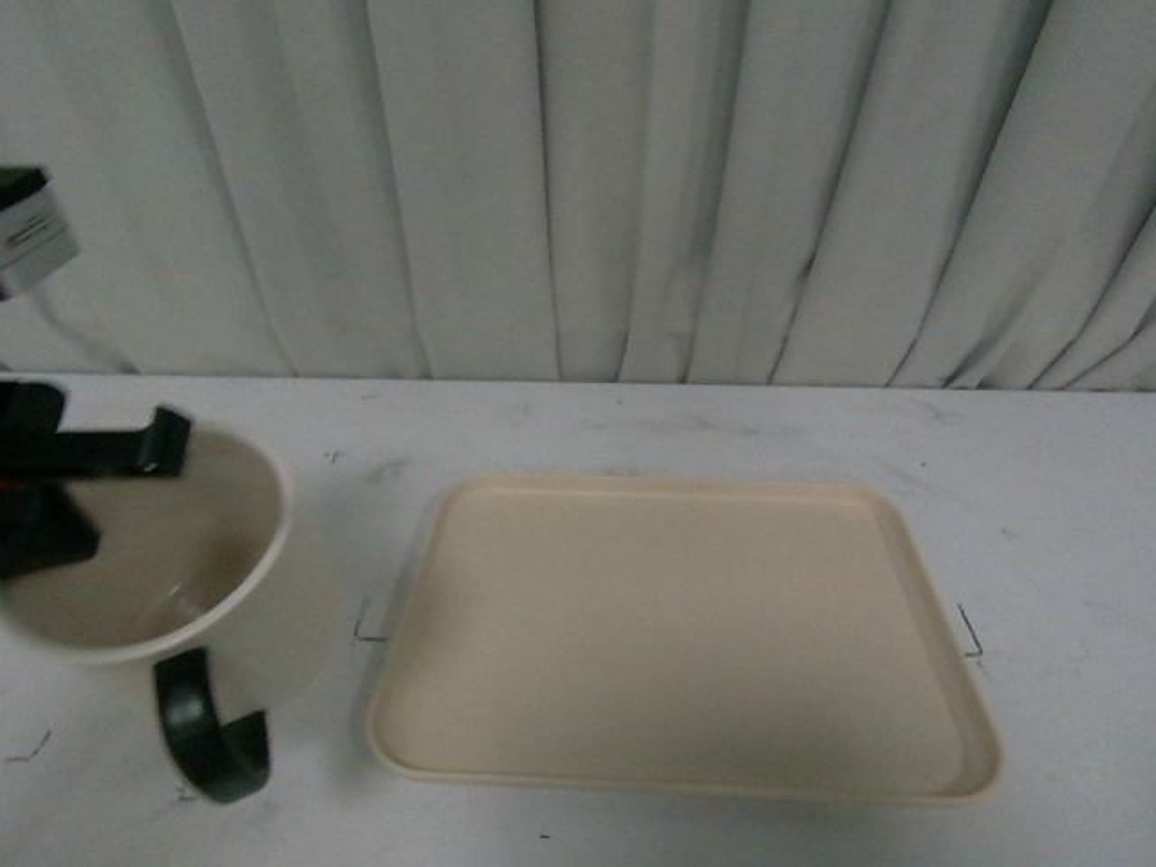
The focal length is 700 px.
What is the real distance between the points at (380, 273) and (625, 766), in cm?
38.7
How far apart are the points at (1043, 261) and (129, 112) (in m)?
0.627
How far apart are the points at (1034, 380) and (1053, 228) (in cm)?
15.6
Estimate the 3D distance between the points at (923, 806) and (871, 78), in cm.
40.5
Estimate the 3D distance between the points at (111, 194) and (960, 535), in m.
0.631
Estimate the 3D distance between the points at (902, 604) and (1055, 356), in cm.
30.9
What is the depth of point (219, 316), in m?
0.529
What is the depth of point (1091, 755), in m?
0.349
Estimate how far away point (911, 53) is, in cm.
41.1
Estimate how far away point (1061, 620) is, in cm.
46.1
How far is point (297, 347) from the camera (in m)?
0.565
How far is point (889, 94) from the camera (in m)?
0.442
